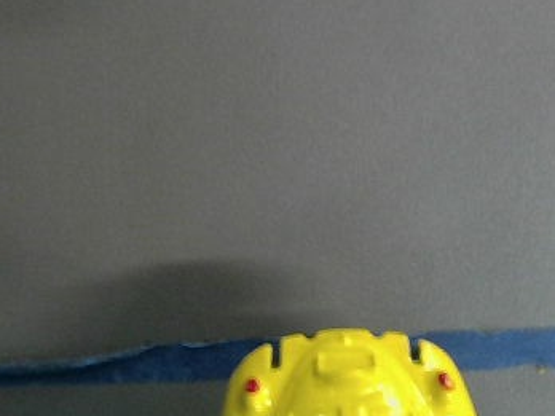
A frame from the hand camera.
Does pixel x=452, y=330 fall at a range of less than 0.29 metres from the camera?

yes

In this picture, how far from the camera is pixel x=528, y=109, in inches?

6.7 inches

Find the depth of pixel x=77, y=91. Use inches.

6.8 inches

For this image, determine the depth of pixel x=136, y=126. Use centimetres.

17.2 centimetres

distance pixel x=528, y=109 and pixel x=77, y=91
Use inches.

4.1 inches

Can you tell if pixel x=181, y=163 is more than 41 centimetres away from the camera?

no

